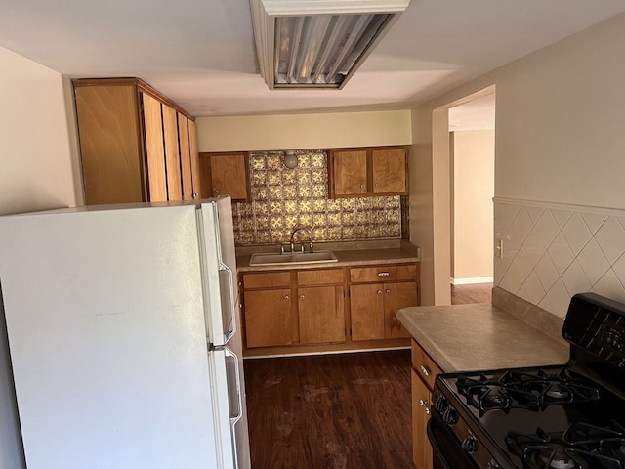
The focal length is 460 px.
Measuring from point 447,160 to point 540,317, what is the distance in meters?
1.83

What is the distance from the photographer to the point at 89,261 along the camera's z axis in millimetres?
1350

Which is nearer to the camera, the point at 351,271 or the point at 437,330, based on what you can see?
the point at 437,330

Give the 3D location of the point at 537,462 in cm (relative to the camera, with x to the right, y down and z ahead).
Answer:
(56, 57, 115)

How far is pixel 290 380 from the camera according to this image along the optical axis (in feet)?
12.0

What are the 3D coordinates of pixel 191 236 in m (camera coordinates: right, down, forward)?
(-0.36, 0.01, 1.36)

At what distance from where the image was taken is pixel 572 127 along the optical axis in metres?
1.85

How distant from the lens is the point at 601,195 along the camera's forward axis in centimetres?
170

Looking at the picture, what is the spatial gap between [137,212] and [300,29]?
741 millimetres

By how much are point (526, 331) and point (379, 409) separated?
4.68 ft

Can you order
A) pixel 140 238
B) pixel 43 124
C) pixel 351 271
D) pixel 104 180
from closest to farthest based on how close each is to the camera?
pixel 140 238 → pixel 43 124 → pixel 104 180 → pixel 351 271

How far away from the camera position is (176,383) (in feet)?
4.59

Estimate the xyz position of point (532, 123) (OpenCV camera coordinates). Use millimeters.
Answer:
(1023, -515, 2133)

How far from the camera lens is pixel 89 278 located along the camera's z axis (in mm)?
1355

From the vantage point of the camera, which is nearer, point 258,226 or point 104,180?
point 104,180

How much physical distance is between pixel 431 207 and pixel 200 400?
108 inches

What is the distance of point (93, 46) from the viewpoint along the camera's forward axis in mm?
1738

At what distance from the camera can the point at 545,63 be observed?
6.57 ft

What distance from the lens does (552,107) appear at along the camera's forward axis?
1.98 metres

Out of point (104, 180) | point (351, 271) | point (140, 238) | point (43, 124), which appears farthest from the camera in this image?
point (351, 271)

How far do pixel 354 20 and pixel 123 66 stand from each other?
1.21 metres

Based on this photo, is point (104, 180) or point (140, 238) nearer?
point (140, 238)

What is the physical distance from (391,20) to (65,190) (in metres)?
1.61
